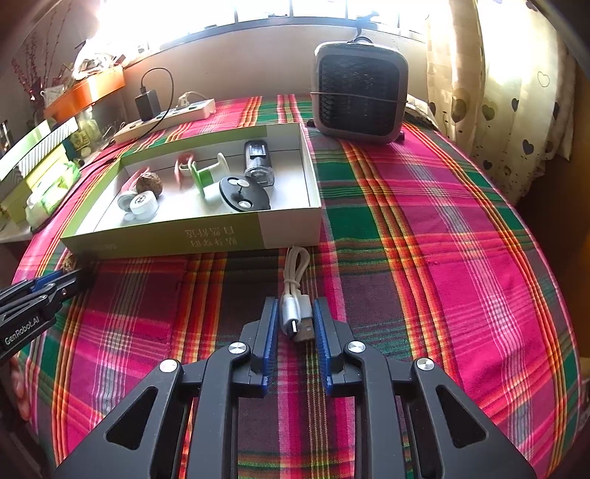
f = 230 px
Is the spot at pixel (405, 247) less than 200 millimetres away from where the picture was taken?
Yes
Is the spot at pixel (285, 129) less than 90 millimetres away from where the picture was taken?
No
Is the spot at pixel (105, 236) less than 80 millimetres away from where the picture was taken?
No
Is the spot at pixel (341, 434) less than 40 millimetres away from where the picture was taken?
No
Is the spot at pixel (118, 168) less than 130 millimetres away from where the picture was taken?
No
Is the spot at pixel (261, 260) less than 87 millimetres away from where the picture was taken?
No
